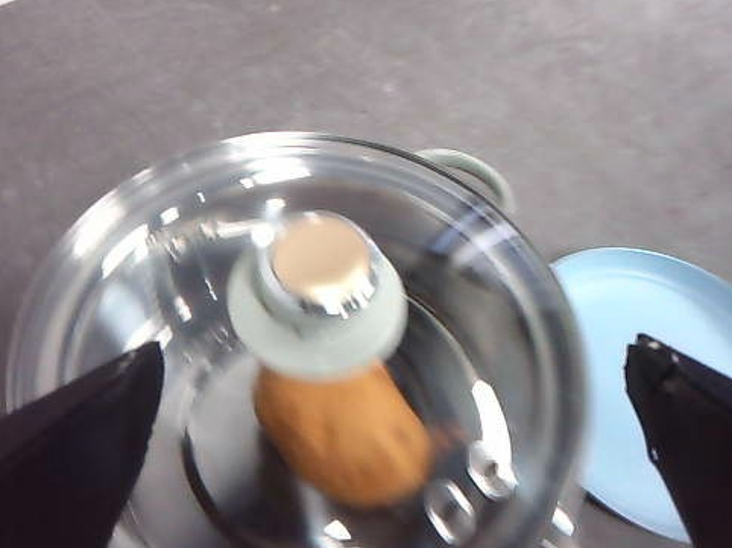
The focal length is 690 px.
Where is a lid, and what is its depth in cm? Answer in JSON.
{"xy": [483, 365], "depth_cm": 37.6}
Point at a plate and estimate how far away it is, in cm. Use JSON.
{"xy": [624, 292], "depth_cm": 50.9}
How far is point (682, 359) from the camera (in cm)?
12.0
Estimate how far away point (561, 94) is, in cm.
65.3
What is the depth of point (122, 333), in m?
0.316
